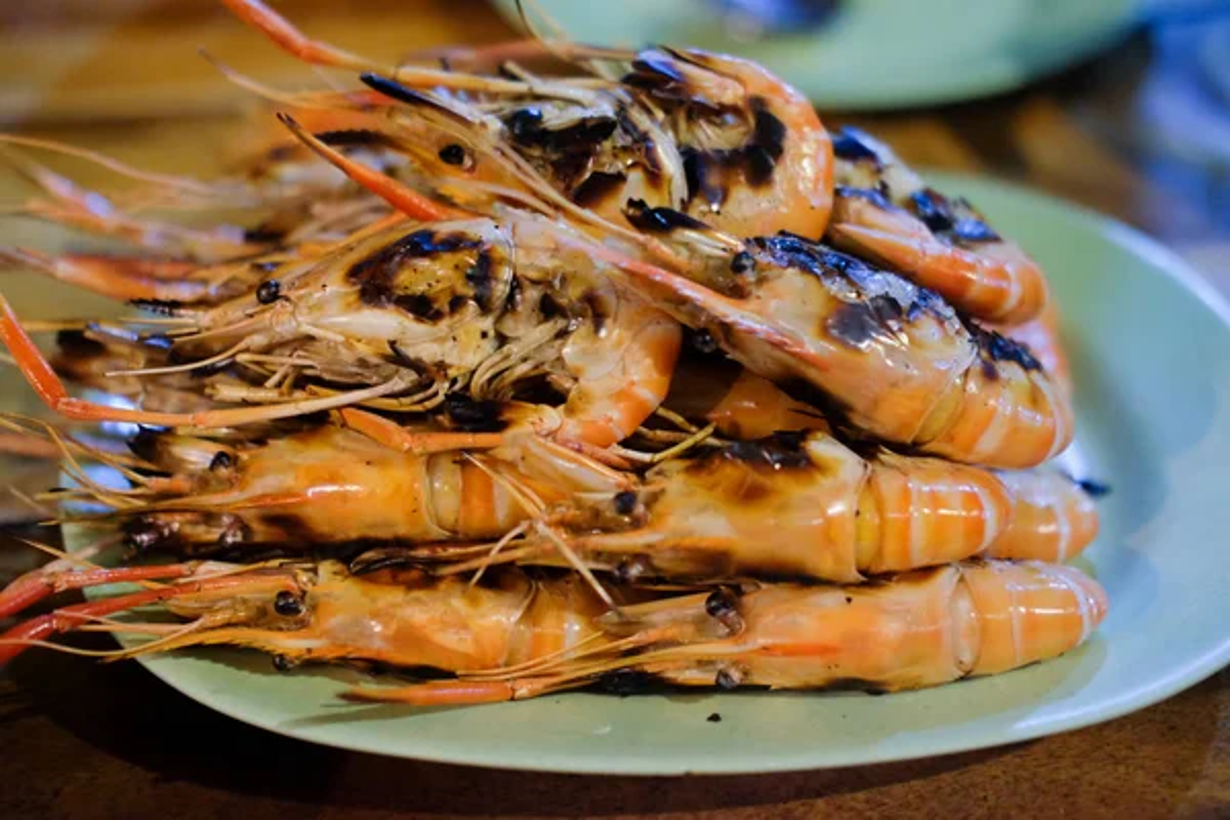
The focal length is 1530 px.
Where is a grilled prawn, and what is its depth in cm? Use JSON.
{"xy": [767, 517], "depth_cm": 32.5}
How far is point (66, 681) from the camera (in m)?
0.350
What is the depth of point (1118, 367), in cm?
44.9
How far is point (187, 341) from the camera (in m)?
0.353
